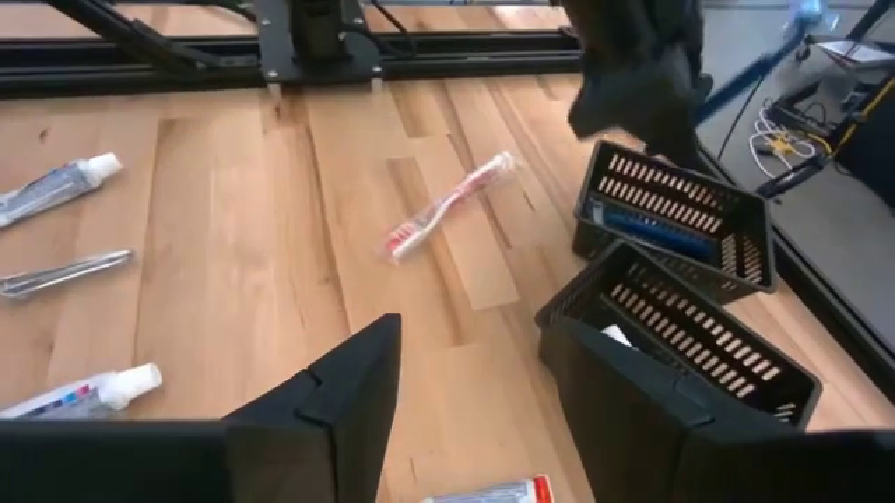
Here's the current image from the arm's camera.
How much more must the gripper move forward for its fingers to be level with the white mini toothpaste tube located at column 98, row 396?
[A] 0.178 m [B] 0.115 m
B
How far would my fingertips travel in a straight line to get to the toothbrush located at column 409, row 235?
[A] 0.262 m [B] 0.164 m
A
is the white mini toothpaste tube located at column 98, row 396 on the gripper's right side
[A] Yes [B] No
B
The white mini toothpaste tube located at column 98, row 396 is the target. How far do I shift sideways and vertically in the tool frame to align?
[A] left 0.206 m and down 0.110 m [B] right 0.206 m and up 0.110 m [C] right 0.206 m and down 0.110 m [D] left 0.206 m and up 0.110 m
A
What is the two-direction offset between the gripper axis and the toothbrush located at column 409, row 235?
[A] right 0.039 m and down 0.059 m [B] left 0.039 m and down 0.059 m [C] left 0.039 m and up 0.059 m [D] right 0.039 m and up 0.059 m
B
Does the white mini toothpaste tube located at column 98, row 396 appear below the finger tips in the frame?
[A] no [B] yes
B
